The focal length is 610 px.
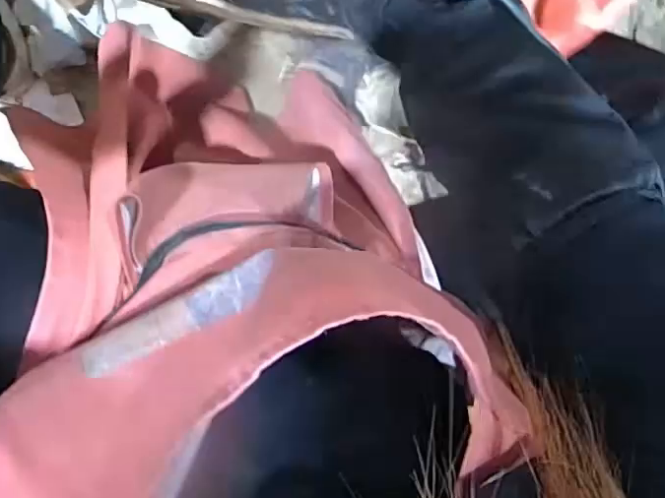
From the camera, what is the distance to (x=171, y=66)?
0.651 m

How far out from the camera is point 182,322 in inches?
11.53

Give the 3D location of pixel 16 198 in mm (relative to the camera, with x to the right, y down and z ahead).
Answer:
(-210, -29, 365)

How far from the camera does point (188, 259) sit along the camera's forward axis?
38.0 cm

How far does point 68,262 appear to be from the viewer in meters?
0.366

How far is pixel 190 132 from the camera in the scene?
0.671m

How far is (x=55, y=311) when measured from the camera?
35.1 cm

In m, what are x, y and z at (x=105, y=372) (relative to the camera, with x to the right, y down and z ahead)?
(-0.103, 0.062, 0.270)

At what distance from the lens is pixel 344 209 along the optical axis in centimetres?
52.5

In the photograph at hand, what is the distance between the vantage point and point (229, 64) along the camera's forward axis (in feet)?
2.246

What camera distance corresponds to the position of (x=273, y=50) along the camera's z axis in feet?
2.363
